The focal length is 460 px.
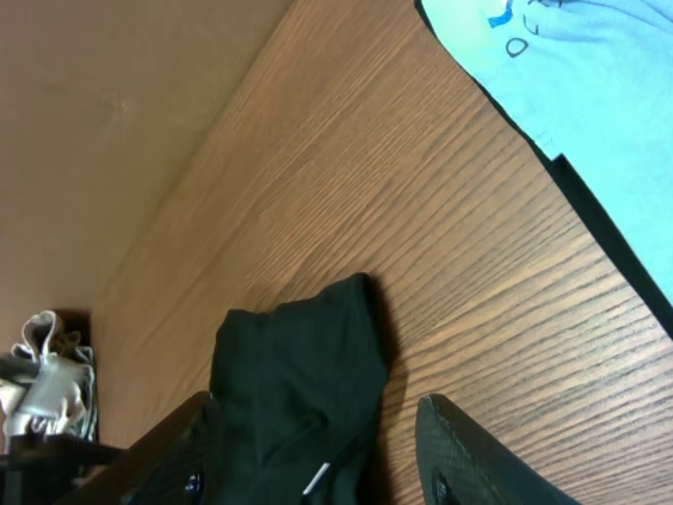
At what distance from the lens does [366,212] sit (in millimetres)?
379

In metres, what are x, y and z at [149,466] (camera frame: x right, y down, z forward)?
(-0.026, 0.029, 0.061)

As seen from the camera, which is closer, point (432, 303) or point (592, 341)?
point (592, 341)

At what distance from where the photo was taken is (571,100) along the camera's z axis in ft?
0.839

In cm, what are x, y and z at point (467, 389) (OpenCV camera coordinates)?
(8.6, 9.0, 30.3)

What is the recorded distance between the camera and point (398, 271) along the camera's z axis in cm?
35.0

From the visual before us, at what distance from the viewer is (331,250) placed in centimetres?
40.4

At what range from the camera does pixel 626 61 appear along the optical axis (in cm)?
23.6

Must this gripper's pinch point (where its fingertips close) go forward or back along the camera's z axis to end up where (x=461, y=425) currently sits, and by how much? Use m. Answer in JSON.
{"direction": "back", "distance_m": 0.019}

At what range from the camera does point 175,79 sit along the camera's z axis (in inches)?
19.72

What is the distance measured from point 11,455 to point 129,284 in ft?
1.415

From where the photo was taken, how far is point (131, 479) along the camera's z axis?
5.8 centimetres

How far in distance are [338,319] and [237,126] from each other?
0.285 m

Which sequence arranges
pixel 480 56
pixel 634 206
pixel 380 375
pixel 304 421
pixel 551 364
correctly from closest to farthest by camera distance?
pixel 634 206, pixel 551 364, pixel 480 56, pixel 380 375, pixel 304 421

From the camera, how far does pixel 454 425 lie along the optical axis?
76 mm

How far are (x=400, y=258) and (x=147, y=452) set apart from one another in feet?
0.975

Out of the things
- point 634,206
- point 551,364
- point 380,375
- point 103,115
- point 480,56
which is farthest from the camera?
point 103,115

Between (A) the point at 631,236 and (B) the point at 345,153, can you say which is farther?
(B) the point at 345,153

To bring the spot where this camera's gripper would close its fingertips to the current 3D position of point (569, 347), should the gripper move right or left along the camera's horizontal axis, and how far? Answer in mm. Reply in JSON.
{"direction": "right", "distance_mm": 136}

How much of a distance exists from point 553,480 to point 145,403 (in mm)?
554

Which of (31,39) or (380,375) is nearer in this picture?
(380,375)

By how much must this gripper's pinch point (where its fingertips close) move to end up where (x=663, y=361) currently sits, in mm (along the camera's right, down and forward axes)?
(167, 20, 137)

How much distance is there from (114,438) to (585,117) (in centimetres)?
76.2

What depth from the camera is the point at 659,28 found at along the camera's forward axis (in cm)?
22.3

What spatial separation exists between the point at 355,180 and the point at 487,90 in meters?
0.127

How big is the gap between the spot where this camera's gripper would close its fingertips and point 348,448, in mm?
279

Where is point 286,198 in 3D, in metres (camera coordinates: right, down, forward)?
(-0.050, -0.054, 0.455)
